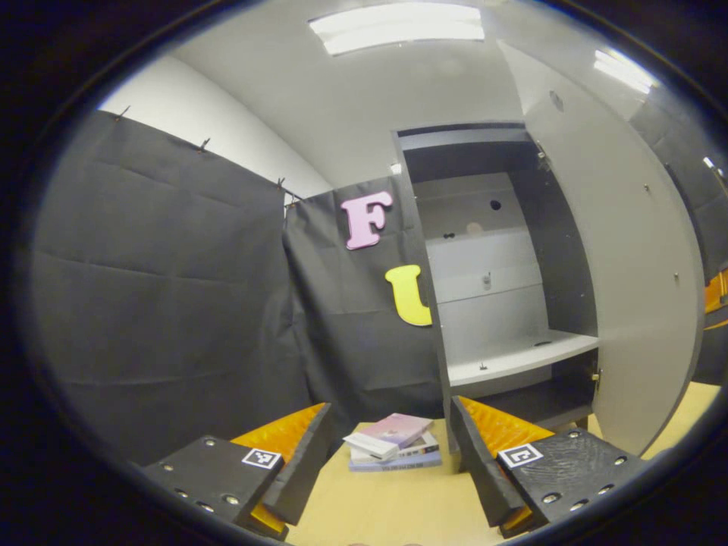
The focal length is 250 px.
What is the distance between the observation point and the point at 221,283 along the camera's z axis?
2.841 ft

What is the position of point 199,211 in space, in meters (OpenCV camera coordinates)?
(-0.703, -0.289, 0.824)

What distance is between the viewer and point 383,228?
1.249 metres

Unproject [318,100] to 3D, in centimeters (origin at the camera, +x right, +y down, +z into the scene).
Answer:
(-43.6, -168.6, 156.8)

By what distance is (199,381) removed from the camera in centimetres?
62.1

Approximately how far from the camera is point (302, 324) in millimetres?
1157

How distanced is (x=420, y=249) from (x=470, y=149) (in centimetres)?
39.1

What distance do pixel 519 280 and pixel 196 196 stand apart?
1298 millimetres

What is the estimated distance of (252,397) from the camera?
30.81 inches

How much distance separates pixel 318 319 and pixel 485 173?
1.021 metres

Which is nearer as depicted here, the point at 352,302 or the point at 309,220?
the point at 352,302

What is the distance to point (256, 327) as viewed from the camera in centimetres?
96.6

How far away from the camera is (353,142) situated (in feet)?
7.473

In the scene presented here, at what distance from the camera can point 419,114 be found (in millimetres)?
1809

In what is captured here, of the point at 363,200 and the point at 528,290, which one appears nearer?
the point at 528,290

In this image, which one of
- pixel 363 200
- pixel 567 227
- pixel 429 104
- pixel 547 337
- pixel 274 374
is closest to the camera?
pixel 567 227

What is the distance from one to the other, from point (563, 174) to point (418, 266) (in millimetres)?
790
